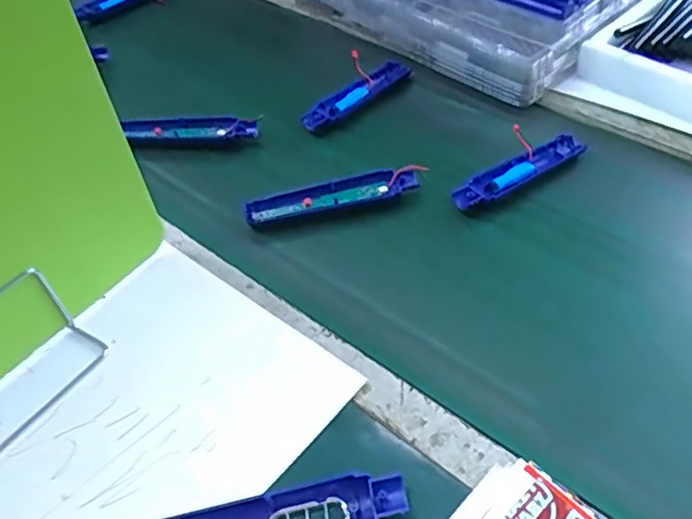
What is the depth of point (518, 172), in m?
0.64
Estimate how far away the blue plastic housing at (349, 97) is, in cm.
75.6
